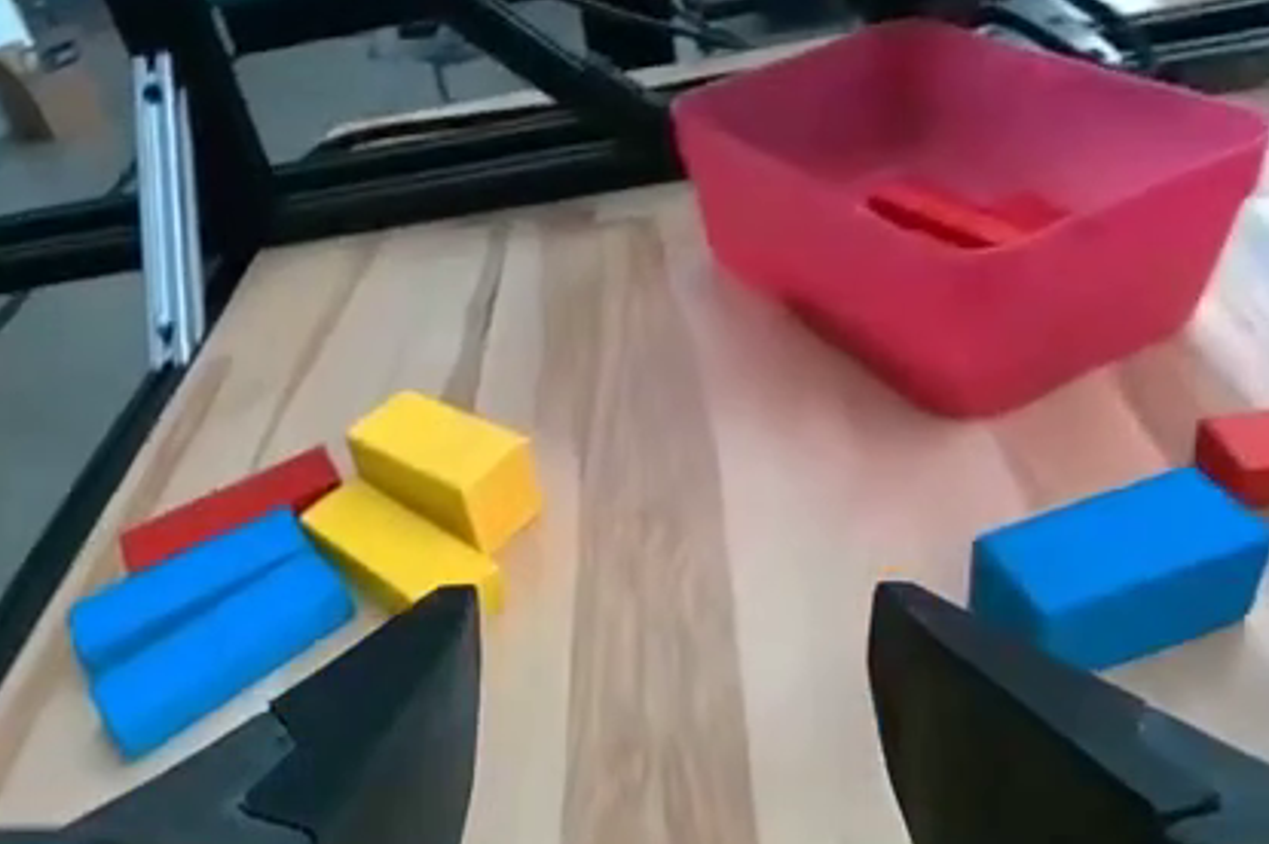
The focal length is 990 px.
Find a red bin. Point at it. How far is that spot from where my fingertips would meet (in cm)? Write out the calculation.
Where the fingertips would meet: pixel (667, 631), depth ≈ 10.9 cm
Red bin: pixel (1019, 304), depth ≈ 29.0 cm
Forward = object depth − fingertip depth = 29.0 − 10.9 = 18.1 cm
Right of the fingertips ≈ 12.1 cm
Down from the fingertips ≈ -6.5 cm
Distance = √(forward² + right² + down²) = √(18.1² + 12.1² + (-6.5)²) = 22.7 cm
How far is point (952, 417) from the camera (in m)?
0.324
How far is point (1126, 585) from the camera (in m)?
0.225
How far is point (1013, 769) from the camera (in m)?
0.075
